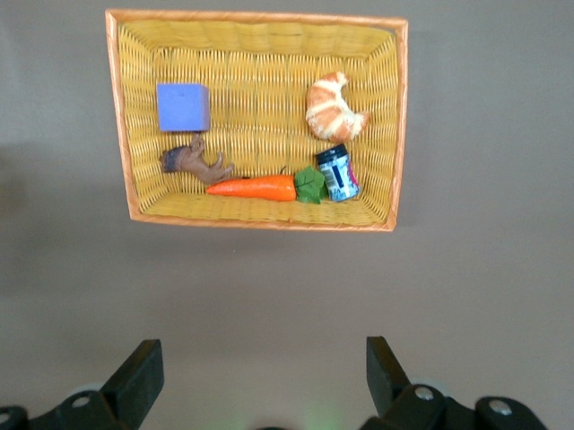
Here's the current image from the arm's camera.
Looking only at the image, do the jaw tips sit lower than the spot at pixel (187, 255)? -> Yes.
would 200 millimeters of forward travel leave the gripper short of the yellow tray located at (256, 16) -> Yes.
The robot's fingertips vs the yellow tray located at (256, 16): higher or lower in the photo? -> Lower.
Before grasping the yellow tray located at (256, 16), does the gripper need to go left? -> Yes.
